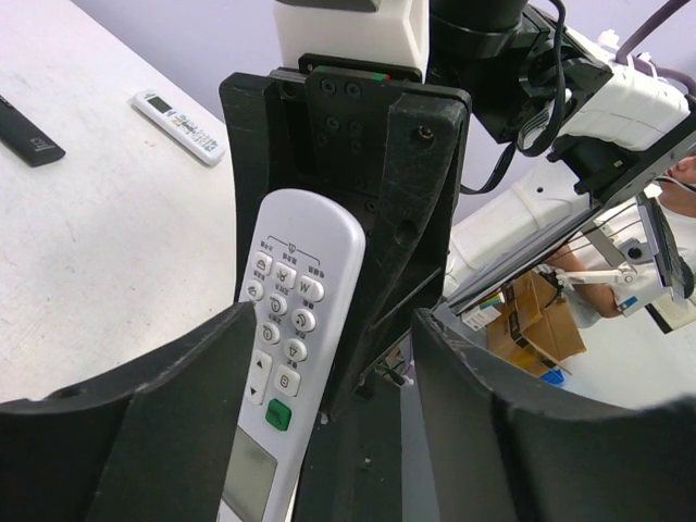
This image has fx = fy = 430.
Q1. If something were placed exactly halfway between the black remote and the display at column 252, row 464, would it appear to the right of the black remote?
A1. yes

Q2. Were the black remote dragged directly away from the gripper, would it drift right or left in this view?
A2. left

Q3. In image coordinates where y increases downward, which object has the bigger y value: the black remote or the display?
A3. the display

